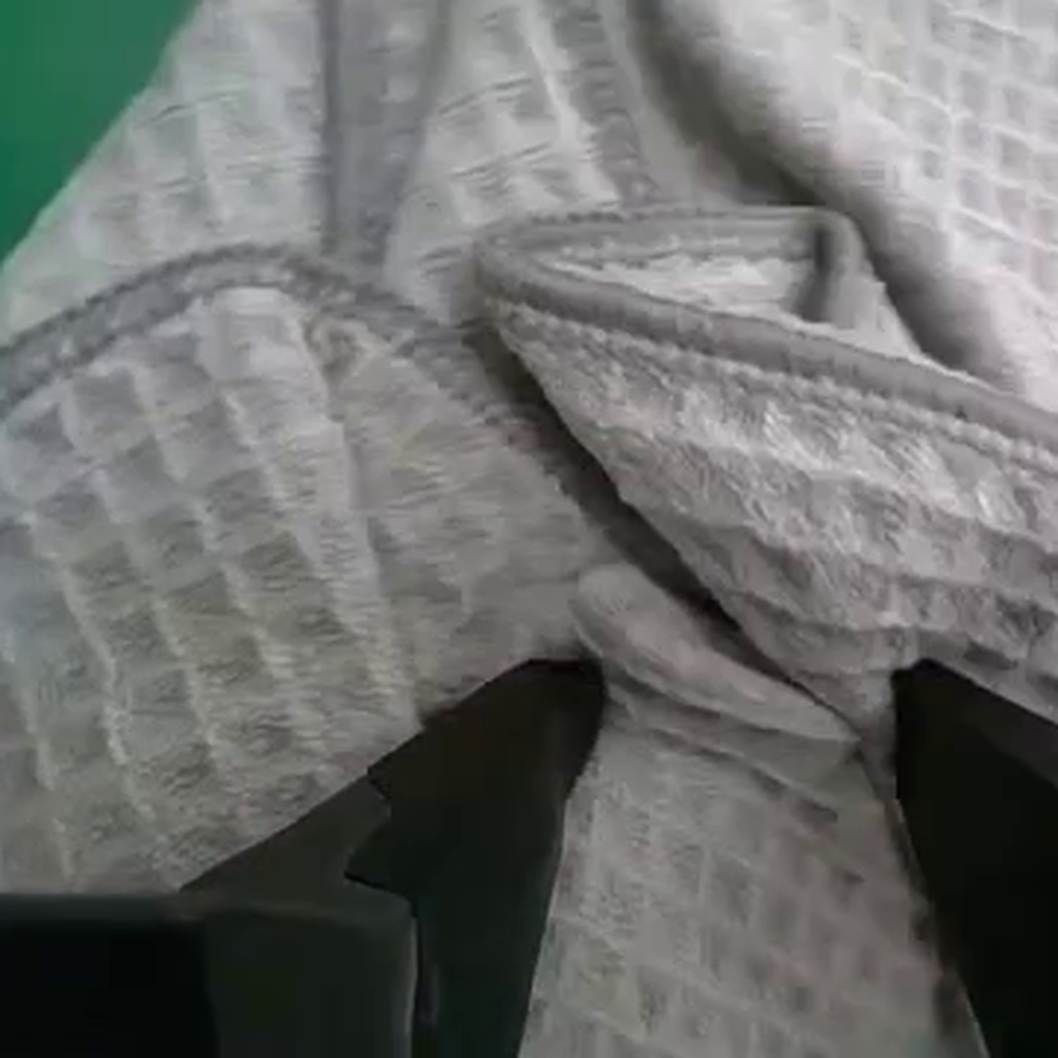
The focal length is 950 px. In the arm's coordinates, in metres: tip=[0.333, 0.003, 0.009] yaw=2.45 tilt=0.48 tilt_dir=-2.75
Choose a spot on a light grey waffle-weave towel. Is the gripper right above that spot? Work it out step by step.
Light grey waffle-weave towel: at (656, 442)
Spot straight below the gripper: (730, 691)
Offset right in the image ~ -0.013 m
Offset up in the image ~ 0.025 m
Image right, in the arm's axes = (cos(yaw), sin(yaw)) = (cos(2.45), sin(2.45)) = (-0.770, 0.638)
Image up, in the arm's axes = (-sin(yaw), cos(yaw)) = (-0.638, -0.770)
Move = offset right * image right + offset up * image up = -0.013 * (-0.770, 0.638) + 0.025 * (-0.638, -0.770) = (-0.006, -0.028) m
New position = tip + move = (0.333, 0.003) + (-0.006, -0.028) = (0.327, -0.025) m
Length of the move = sqrt((-0.006)**2 + (-0.028)**2) = 0.029 m
Lined up (within 0.02 m)? 0.029 >= 0.02, so no
